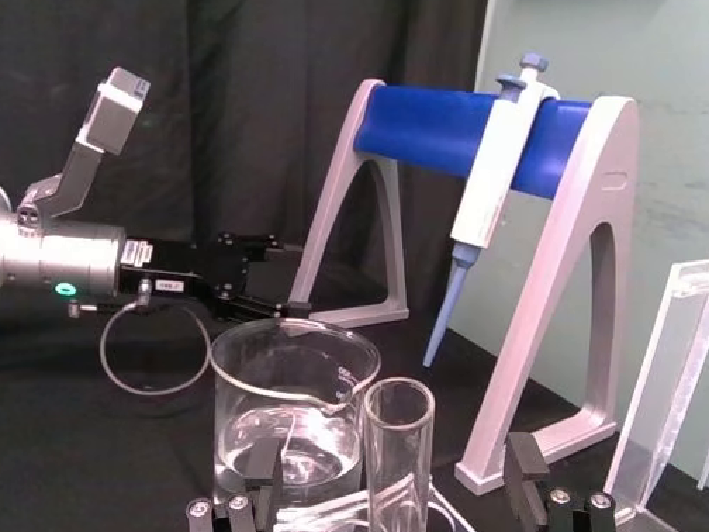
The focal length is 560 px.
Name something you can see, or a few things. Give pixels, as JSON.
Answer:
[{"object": "tube", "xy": [397, 486]}]

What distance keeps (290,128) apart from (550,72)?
0.43 m

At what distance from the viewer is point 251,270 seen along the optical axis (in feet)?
2.73

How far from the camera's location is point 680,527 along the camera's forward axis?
1.238 feet

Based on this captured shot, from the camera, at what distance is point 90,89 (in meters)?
0.78

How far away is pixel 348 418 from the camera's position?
11.26 inches

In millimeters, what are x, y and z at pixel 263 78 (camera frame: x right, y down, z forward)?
(-145, -299, 884)

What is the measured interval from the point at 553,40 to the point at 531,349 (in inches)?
26.41

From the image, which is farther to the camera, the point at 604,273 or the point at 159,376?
the point at 159,376

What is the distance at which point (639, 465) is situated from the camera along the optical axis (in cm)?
34.6

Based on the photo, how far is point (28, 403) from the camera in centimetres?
44.0

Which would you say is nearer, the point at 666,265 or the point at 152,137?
the point at 666,265

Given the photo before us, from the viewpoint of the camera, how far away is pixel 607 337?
43.3 centimetres

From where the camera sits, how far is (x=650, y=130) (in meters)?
0.75

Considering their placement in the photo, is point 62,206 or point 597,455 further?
point 597,455

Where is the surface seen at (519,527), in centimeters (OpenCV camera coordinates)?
(11.1, 17.6, 36.8)

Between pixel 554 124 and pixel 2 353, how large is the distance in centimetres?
51.4

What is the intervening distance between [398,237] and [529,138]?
0.28 m
